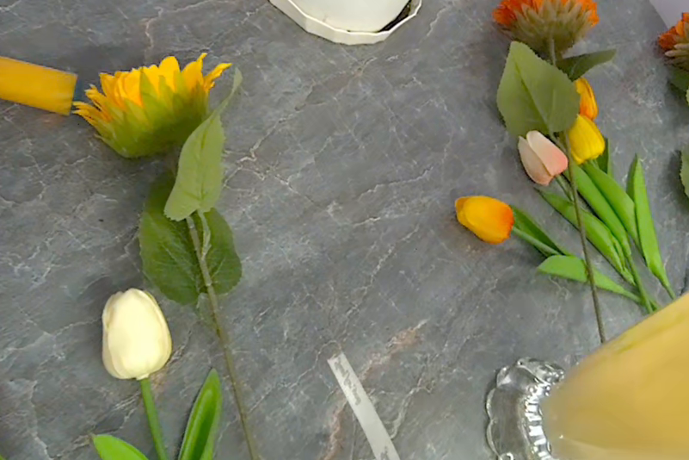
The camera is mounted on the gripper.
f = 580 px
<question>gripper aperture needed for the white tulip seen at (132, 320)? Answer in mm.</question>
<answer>About 34mm</answer>
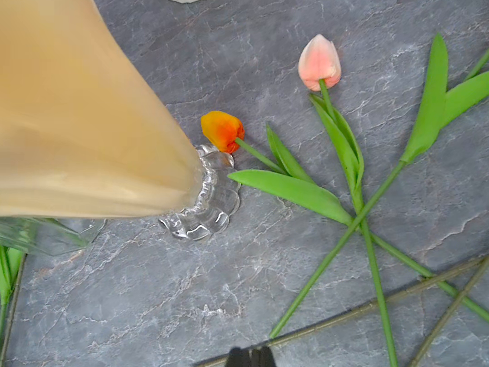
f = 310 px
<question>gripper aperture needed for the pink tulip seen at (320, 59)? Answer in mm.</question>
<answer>About 35mm</answer>
